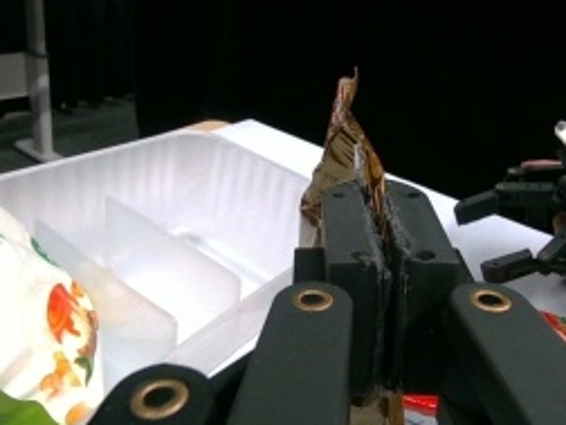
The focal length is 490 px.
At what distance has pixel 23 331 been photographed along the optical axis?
21.8 centimetres

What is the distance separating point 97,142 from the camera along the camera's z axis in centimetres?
209.3

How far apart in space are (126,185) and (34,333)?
161 millimetres

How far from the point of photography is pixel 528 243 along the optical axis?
51.2 cm

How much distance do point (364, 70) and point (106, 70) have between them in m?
1.464

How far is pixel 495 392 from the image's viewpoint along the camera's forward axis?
56 mm

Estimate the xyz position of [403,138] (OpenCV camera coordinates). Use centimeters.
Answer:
(36.5, -22.4, 144.2)

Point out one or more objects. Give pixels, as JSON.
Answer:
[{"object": "clear divided tray", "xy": [192, 201]}, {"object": "brown foil packet", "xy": [342, 154]}]

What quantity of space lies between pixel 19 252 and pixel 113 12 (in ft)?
7.562

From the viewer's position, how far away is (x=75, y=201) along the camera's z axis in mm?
337

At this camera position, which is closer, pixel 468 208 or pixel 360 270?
pixel 360 270

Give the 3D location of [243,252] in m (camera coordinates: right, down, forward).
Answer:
(-0.031, 0.033, 0.405)

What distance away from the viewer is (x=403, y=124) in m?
1.427

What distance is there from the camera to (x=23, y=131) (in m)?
2.042

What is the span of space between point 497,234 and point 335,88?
1087mm

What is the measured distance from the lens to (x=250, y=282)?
392mm

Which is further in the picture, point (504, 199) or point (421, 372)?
point (504, 199)
